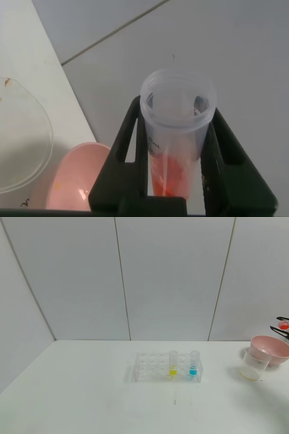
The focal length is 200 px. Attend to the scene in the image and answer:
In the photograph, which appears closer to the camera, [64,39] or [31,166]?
[31,166]

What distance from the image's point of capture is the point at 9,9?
0.315 metres

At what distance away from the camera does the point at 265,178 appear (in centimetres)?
28.4

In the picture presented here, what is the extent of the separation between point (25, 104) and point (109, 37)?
0.162 m

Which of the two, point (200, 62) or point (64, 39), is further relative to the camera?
point (64, 39)

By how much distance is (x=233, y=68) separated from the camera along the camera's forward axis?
0.273 meters

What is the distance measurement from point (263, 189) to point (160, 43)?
0.887ft

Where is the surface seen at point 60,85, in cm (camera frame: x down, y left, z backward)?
(-3.9, 14.5, -34.7)

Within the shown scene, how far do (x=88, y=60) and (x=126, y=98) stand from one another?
0.316 feet

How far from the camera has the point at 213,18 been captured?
27.0 centimetres

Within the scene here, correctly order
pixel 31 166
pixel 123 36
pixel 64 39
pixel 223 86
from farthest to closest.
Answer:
pixel 64 39 → pixel 123 36 → pixel 223 86 → pixel 31 166

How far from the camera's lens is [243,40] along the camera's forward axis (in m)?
0.262

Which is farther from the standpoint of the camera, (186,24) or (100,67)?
(100,67)

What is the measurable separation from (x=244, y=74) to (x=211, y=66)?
4.7 centimetres

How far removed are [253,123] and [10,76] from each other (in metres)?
0.348

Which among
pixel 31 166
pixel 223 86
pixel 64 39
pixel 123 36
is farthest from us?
pixel 64 39

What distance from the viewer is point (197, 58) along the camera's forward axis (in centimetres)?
28.7

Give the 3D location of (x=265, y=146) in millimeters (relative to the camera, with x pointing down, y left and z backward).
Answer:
(56, -178, -276)

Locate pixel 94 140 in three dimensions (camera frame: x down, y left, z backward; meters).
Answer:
(0.059, 0.091, -0.368)

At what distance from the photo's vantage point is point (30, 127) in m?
0.270

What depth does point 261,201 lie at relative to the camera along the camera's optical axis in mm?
59

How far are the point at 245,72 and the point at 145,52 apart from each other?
0.151 metres

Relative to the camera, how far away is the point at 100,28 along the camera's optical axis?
0.329 meters
